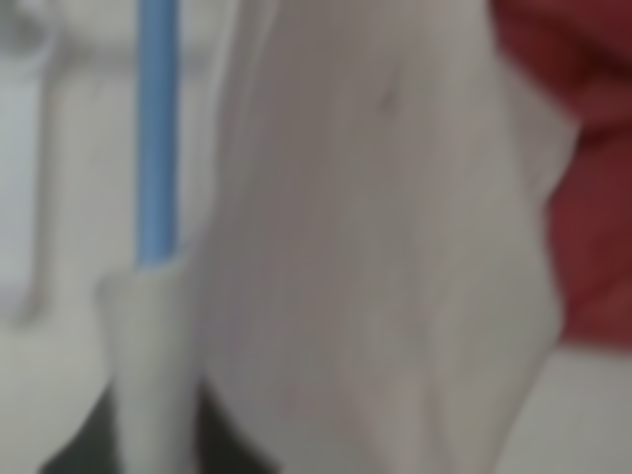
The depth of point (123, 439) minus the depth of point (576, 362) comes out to -457 mm.
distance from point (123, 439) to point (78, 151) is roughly 522 mm
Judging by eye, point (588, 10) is 561 mm from the camera.
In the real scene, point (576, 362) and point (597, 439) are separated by 44 mm, point to point.
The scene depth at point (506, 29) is 568 mm.
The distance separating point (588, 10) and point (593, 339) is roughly 188 mm.
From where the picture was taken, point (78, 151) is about 598 mm away.
